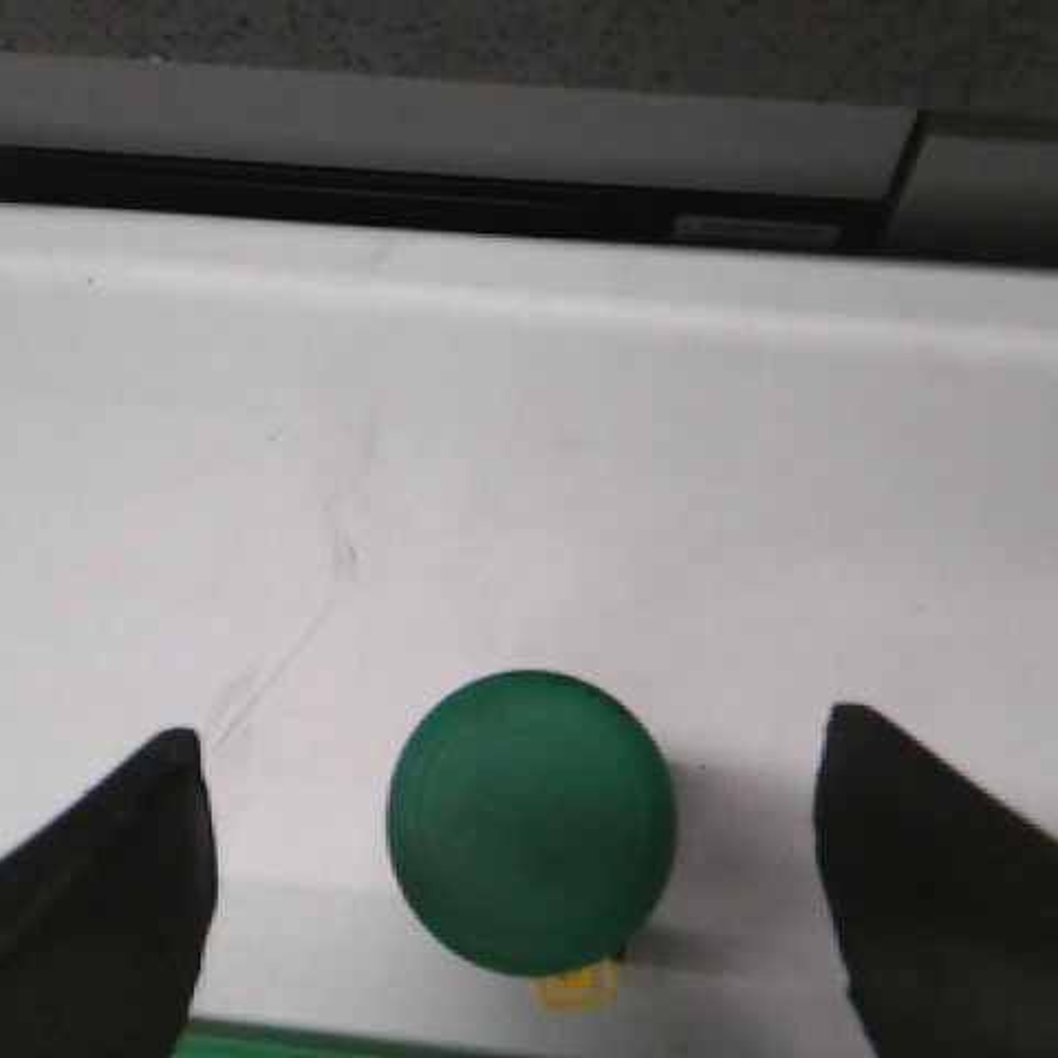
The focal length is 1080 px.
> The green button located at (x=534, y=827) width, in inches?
1.5
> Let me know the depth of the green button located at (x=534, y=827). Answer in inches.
5.5
